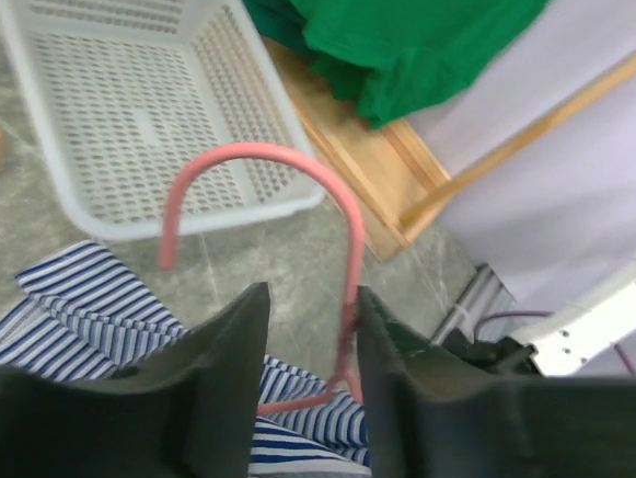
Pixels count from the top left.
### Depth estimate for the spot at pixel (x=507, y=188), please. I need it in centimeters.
72.4 centimeters

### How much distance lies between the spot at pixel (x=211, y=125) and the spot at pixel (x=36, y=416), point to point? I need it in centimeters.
55.7 centimeters

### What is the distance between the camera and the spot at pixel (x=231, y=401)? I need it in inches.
3.6 inches

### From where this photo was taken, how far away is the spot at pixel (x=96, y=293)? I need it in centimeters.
38.9 centimeters

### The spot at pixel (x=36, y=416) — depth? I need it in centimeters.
3.7 centimeters

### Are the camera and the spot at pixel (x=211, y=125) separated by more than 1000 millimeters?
Nope

